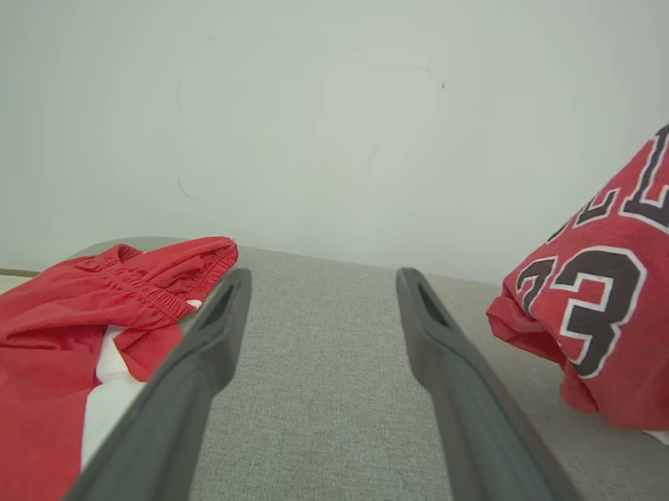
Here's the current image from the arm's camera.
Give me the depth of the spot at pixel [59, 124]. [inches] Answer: 21.8 inches.
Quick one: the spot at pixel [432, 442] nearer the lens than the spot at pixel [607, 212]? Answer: No.
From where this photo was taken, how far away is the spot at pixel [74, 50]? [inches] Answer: 20.3 inches.
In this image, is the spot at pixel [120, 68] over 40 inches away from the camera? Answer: No.
